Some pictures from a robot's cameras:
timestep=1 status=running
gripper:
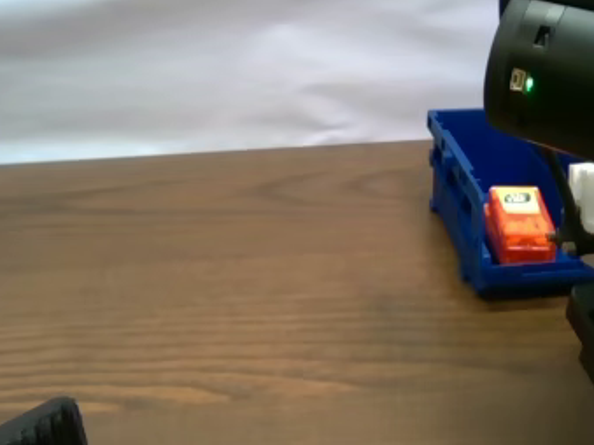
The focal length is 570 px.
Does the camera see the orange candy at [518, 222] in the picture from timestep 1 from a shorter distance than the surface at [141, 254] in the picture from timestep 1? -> Yes
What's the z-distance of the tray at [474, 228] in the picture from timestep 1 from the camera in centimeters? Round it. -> 37 centimetres
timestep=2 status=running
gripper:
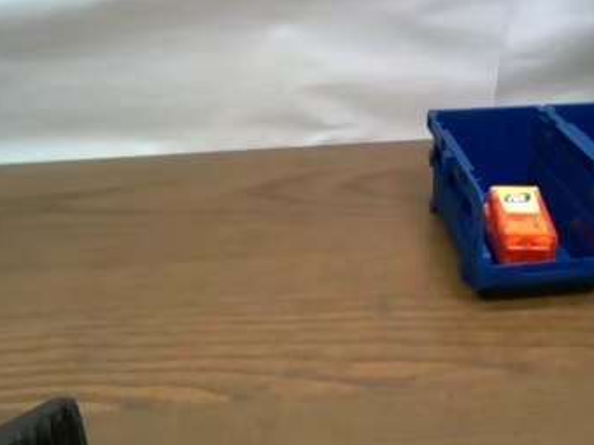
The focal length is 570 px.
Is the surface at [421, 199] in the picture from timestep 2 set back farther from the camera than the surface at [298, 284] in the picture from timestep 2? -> Yes
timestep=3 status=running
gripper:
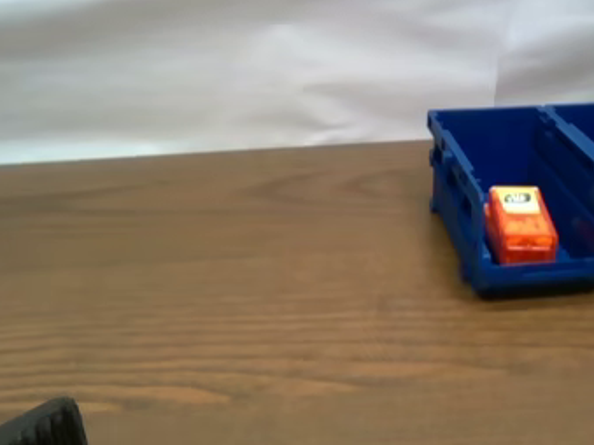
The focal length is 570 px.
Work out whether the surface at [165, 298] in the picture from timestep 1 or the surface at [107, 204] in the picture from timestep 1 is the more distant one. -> The surface at [107, 204] in the picture from timestep 1
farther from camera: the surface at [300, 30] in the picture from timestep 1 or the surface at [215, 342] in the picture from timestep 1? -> The surface at [300, 30] in the picture from timestep 1
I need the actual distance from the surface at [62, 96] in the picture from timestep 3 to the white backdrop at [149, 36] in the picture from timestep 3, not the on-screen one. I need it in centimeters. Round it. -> 12 centimetres
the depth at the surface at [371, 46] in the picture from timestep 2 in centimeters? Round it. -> 56 centimetres
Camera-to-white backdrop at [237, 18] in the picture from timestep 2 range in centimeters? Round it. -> 56 centimetres
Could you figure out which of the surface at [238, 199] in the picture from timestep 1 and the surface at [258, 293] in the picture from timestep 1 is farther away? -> The surface at [238, 199] in the picture from timestep 1
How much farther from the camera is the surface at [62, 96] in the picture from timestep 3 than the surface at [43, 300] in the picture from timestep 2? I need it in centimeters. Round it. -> 18 centimetres
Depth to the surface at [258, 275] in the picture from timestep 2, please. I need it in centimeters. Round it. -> 43 centimetres
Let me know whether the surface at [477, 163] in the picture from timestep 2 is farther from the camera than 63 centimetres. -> No
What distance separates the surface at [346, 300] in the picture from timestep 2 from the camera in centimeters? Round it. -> 39 centimetres
